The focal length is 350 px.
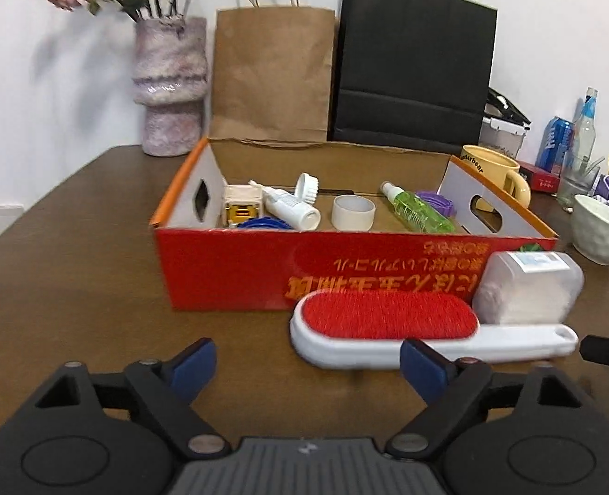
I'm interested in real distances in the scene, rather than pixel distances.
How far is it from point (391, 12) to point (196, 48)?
1.016 feet

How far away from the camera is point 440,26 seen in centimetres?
43.6

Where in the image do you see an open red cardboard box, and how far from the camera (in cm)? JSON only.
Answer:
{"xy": [349, 263], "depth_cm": 23.1}

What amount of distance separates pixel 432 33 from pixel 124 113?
59.1cm

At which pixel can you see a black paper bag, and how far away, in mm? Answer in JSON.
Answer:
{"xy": [414, 63], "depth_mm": 471}

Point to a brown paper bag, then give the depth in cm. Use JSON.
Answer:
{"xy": [272, 75], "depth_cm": 52.0}

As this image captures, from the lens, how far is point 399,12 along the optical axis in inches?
16.95

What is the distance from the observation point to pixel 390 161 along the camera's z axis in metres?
0.431

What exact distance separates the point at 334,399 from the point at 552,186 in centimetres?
66.8

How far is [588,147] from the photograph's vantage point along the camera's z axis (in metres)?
0.574

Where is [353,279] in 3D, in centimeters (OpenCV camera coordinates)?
(3.4, 2.2, 24.0)

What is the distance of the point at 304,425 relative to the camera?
0.174 meters

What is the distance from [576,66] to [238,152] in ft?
2.526

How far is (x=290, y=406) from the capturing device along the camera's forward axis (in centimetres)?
18.4

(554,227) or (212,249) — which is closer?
(212,249)

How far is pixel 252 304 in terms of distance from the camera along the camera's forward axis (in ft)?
0.798

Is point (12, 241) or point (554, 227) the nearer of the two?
point (12, 241)

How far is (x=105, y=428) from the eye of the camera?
5.6 cm

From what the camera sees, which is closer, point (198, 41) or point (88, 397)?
point (88, 397)

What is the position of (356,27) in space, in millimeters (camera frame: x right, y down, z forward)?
(77, -334, 446)
